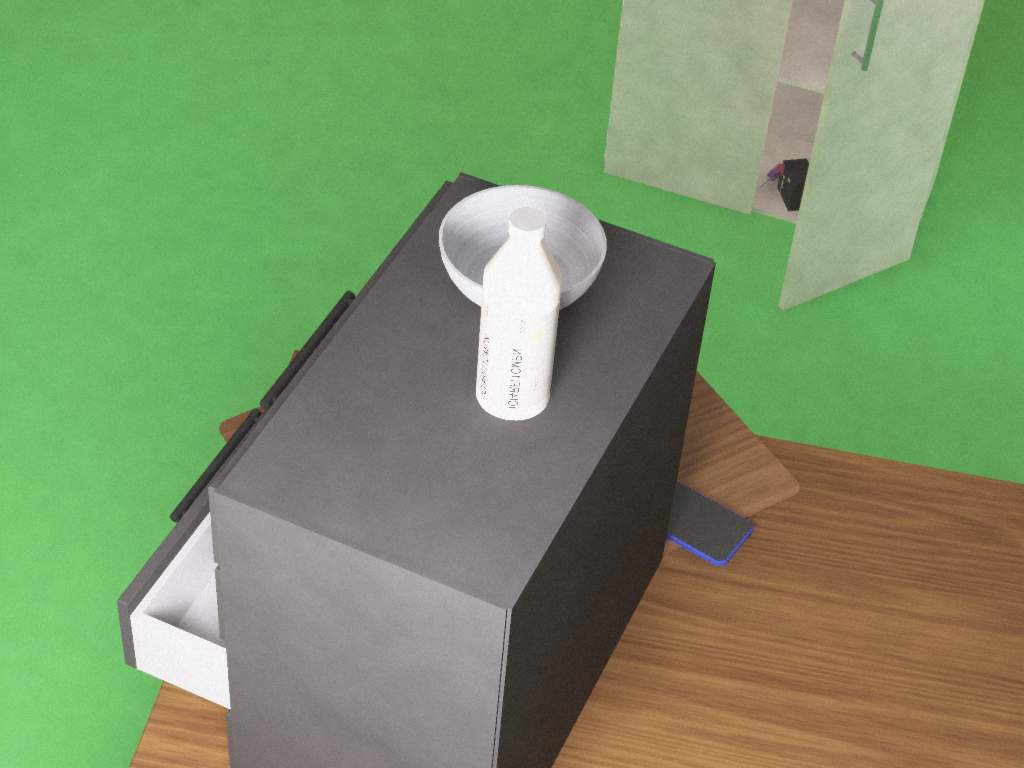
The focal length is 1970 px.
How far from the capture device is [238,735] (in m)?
1.891

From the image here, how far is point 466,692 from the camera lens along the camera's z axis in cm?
167.3

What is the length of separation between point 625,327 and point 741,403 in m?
1.491

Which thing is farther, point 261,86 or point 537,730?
point 261,86

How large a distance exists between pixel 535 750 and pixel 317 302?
161.4 centimetres

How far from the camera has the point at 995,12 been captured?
4.106m

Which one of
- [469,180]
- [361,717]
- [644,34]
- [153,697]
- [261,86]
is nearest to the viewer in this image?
[361,717]

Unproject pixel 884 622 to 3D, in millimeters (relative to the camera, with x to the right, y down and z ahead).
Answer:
(408, 261, 2156)

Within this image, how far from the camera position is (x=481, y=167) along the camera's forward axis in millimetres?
3656

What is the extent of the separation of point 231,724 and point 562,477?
0.460 meters

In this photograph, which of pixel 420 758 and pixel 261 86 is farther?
pixel 261 86

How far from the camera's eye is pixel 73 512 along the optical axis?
9.915 feet

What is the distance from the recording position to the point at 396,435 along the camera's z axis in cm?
169.7

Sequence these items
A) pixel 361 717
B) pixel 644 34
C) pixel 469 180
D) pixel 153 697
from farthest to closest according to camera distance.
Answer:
pixel 644 34 > pixel 153 697 > pixel 469 180 > pixel 361 717

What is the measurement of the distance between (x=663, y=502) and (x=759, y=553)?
0.643 ft

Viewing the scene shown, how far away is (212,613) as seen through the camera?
1.960 metres

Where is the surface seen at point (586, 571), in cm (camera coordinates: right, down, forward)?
(6.9, 17.2, 180.9)

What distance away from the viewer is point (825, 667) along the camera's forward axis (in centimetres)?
210.9

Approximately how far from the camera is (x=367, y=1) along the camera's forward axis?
4000 mm

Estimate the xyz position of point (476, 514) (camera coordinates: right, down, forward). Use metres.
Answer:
(-0.030, 0.109, 1.640)

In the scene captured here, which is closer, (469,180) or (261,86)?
(469,180)

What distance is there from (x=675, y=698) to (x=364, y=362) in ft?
1.834

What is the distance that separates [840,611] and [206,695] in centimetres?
71.1
